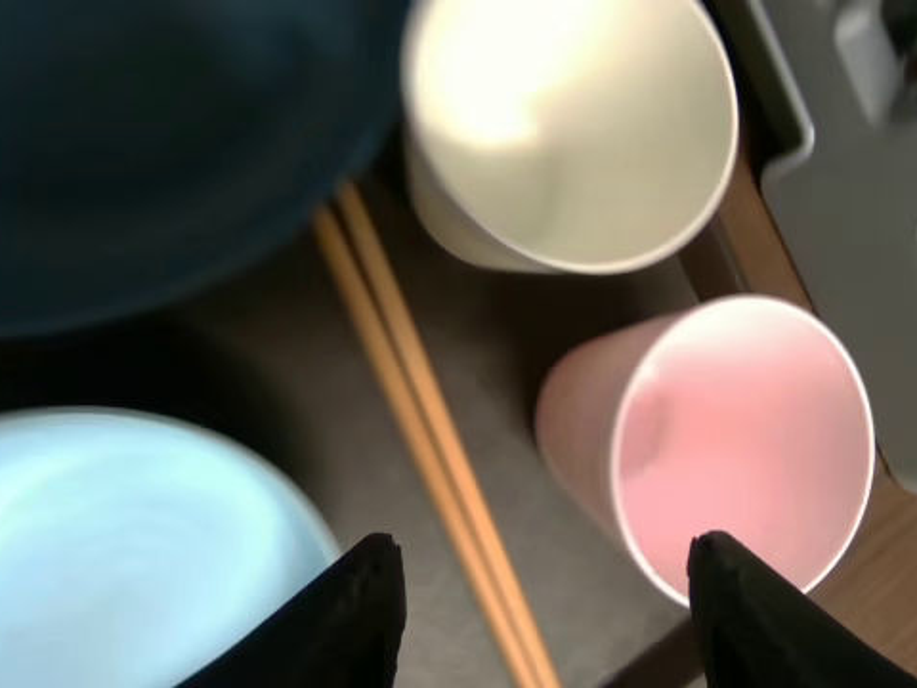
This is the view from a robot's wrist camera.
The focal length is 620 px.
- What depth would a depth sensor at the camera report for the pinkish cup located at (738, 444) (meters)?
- Around 0.191 m.
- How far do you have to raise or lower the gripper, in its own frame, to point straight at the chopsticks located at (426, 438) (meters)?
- Move the gripper 0.044 m down.
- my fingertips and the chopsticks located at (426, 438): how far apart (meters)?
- It's 0.113 m.
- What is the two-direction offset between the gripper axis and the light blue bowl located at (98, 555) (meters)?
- You'd move 0.122 m left and 0.055 m down.
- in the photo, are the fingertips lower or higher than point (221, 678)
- The fingertips are higher in the photo.
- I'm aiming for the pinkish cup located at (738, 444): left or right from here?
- I'd say right.
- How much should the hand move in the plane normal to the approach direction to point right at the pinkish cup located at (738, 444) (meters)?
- It's 0.061 m right and 0.039 m down.
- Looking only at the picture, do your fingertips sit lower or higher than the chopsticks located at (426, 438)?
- In the picture, the fingertips appear lower than the chopsticks located at (426, 438).
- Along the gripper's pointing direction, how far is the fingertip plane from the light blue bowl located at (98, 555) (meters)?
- Looks like 0.056 m.
